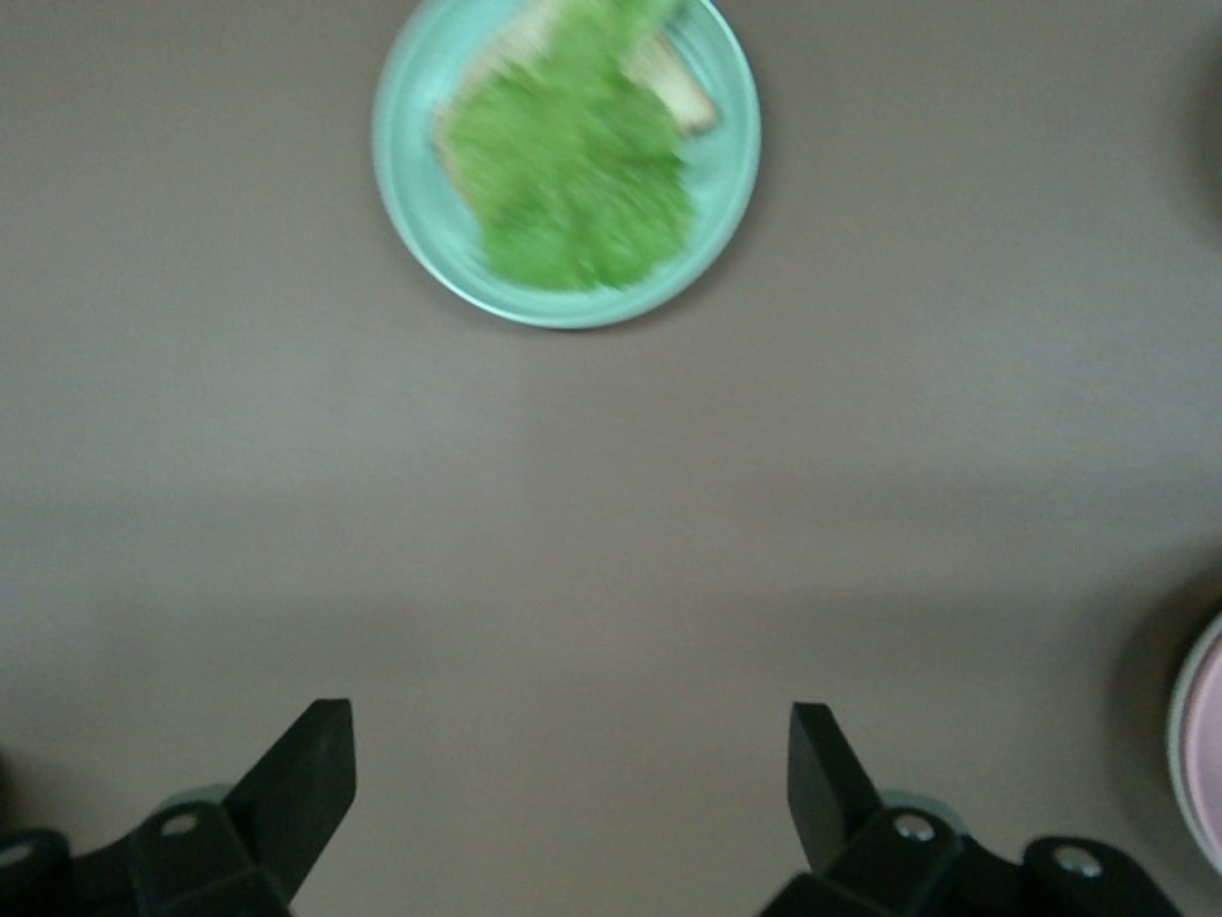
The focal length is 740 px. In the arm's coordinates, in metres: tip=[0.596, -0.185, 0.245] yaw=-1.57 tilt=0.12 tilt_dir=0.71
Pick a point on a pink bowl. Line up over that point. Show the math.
Pink bowl: pixel (1194, 734)
Where the gripper would land: (634, 580)
Offset right in the image ≈ 0.268 m
Offset up in the image ≈ -0.071 m
Image right, in the arm's axes = (cos(yaw), sin(yaw)) = (cos(-1.57), sin(-1.57)) = (0.001, -1.000)
Image up, in the arm's axes = (-sin(yaw), cos(yaw)) = (1.000, 0.001)
Move = offset right · image right + offset up · image up = 0.268 · (0.001, -1.000) + (-0.071) · (1.000, 0.001) = (-0.071, -0.268) m
Target = tip + move = (0.596, -0.185) + (-0.071, -0.268) = (0.525, -0.453) m
Distance to move = √((-0.071)² + (-0.268)²) = 0.277 m
Lined up already (within 0.02 m)? 0.277 ≥ 0.02, so no
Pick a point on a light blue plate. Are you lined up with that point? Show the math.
Light blue plate: pixel (447, 33)
Where the gripper would land: (634, 580)
Offset right in the image ≈ -0.091 m
Offset up in the image ≈ 0.294 m
Image right, in the arm's axes = (cos(yaw), sin(yaw)) = (cos(-1.57), sin(-1.57)) = (0.001, -1.000)
Image up, in the arm's axes = (-sin(yaw), cos(yaw)) = (1.000, 0.001)
Move = offset right · image right + offset up · image up = -0.091 · (0.001, -1.000) + 0.294 · (1.000, 0.001) = (0.294, 0.091) m
Target = tip + move = (0.596, -0.185) + (0.294, 0.091) = (0.890, -0.094) m
Distance to move = √(0.294² + 0.091²) = 0.308 m
Lined up (within 0.02 m)? 0.308 ≥ 0.02, so no
